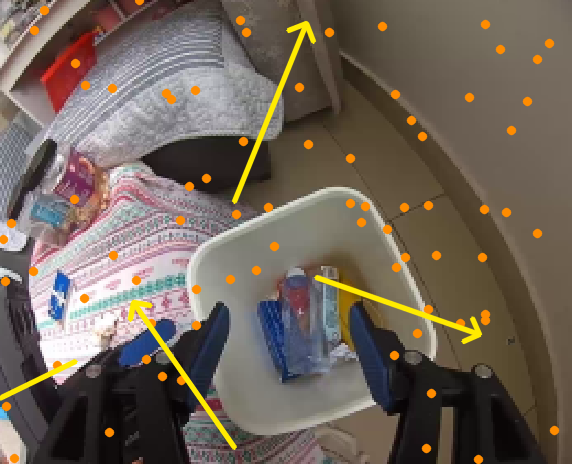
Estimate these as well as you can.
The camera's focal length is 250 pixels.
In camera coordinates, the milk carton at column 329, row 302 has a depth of 37.2 centimeters.
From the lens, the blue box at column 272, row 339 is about 37.4 centimeters away.
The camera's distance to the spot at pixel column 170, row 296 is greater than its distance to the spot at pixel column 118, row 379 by 21.2 centimeters.
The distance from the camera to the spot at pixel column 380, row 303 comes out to 33.6 centimeters.
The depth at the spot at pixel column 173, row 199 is 42.1 centimeters.
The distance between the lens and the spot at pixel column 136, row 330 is 27.1 centimeters.
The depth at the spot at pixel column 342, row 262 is 39.9 centimeters.
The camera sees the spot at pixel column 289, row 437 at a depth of 25.7 centimeters.
